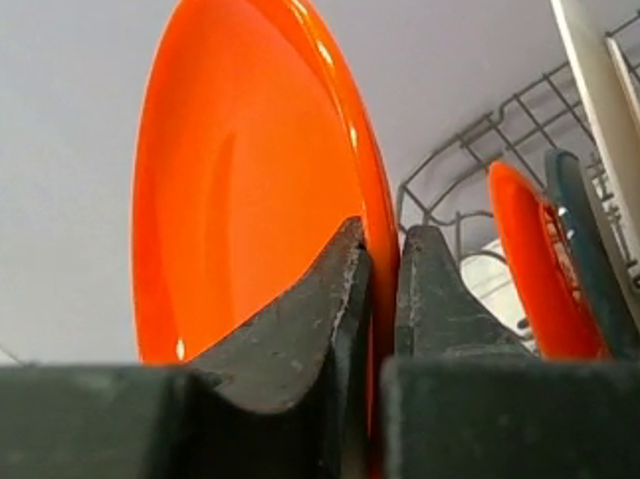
Query: How distant is point (373,147) from point (514,226)?
(A) 10.8 inches
(B) 15.7 inches
Result: (A) 10.8 inches
Query: Which object has the greater depth, point (286,78) or point (514,226)?
(A) point (514,226)
(B) point (286,78)
Result: (A) point (514,226)
Query: At what distance from the camera does point (436,315) appear?
(A) 3.8 inches
(B) 6.3 inches
(C) 10.7 inches
Result: (A) 3.8 inches
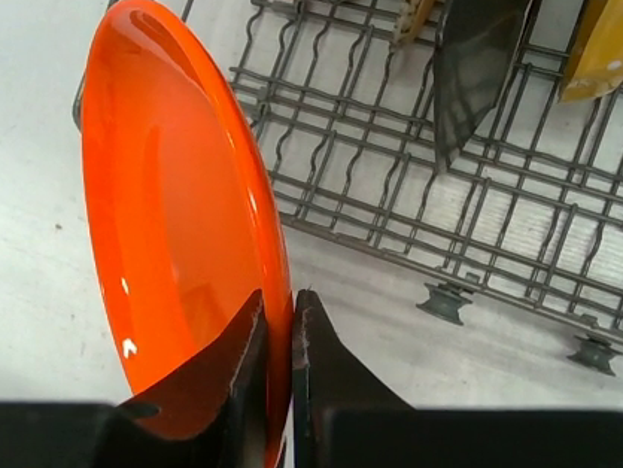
Query: How distant is point (139,400) from point (458,288)?
(A) 10.9 inches
(B) 7.0 inches
Result: (A) 10.9 inches
Query: Which object has the greater depth, point (167,99) or point (139,400)?
(A) point (167,99)
(B) point (139,400)
Result: (A) point (167,99)
Query: At what distance from the camera does point (602,291) appear?
(A) 15.0 inches
(B) 9.1 inches
Result: (A) 15.0 inches
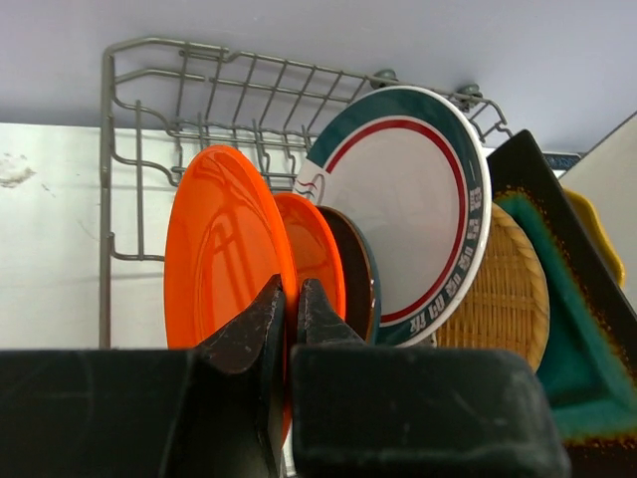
Query: How distant is point (433,424) from point (125,209)?
(A) 27.4 inches
(B) 14.0 inches
Result: (B) 14.0 inches
Query: Which object has the greater depth, point (125,209) or point (485,97)?
(A) point (485,97)
(B) point (125,209)
Result: (A) point (485,97)
Query: At what distance from the camera does point (433,424) appear?
(A) 1.8 inches
(B) 1.2 inches
(C) 2.8 inches
(D) 4.3 inches
Result: (B) 1.2 inches
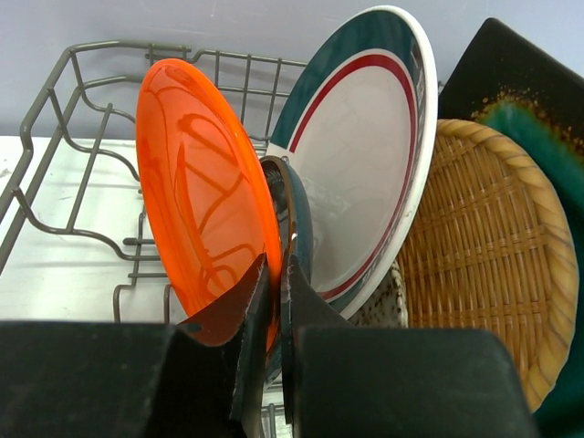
Query: How distant is point (364,155) from point (485,350)?
(A) 7.3 inches
(B) 29.4 inches
(C) 14.6 inches
Result: (A) 7.3 inches
Query: Which object has the greater depth, point (485,350) or point (304,28)?
(A) point (304,28)
(B) point (485,350)
Result: (A) point (304,28)
Query: At what distance from the camera does point (152,298) appear?
(A) 5.7 inches
(B) 10.4 inches
(C) 18.9 inches
(D) 34.2 inches
Result: (B) 10.4 inches
